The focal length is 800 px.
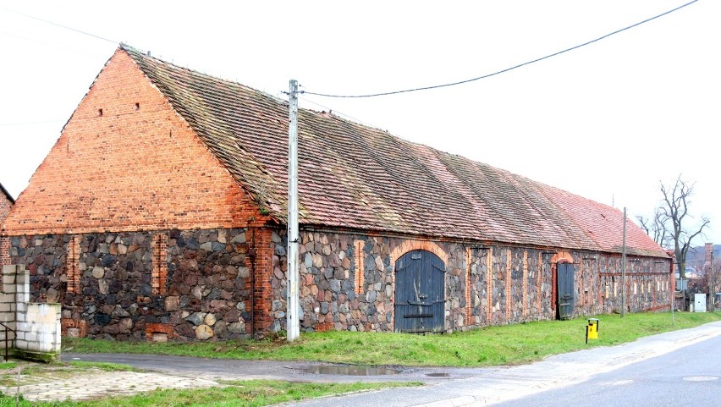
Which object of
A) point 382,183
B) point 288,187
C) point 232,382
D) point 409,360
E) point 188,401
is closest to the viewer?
point 188,401

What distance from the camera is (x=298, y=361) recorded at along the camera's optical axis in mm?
17188

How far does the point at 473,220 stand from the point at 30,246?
50.5 feet

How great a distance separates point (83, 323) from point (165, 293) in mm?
3013

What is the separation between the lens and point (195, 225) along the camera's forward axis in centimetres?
2009

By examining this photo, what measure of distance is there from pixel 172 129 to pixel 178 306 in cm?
454

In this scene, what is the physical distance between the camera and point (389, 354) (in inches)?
705

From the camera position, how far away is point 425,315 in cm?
2481

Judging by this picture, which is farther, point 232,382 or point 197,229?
point 197,229

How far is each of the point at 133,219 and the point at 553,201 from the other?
3059cm

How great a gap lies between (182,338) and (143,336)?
4.32 feet

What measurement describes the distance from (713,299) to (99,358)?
197ft

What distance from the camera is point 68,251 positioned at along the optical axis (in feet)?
72.5

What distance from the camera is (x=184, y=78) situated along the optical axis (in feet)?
76.6

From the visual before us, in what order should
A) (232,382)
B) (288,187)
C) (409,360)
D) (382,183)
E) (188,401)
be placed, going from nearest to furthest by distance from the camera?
(188,401) → (232,382) → (409,360) → (288,187) → (382,183)

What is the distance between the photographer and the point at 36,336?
16.0 m

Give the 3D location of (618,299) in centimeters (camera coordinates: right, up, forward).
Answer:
(1485, -551, 4591)

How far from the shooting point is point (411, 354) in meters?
17.8

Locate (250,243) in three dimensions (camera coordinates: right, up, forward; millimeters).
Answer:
(-2673, -963, 19281)

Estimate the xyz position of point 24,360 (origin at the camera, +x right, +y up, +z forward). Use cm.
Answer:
(-675, -316, 1602)

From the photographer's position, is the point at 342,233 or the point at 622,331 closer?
the point at 342,233

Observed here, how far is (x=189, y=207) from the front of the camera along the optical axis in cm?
2022
